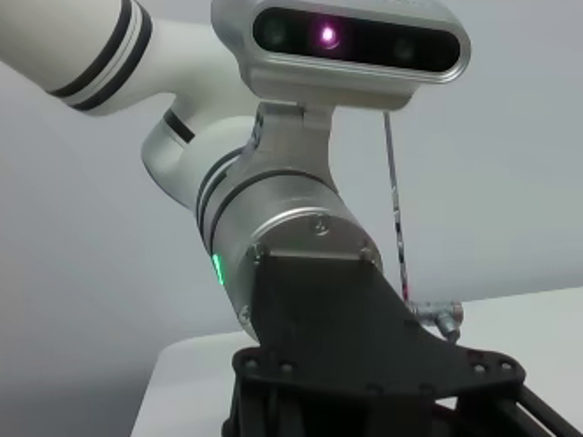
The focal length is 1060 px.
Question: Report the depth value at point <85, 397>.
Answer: 870mm

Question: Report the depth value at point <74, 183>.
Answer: 830mm

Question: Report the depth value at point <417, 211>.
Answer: 832mm

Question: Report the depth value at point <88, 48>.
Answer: 518mm

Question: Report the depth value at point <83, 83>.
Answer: 528mm

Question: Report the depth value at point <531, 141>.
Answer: 819mm

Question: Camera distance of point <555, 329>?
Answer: 761mm

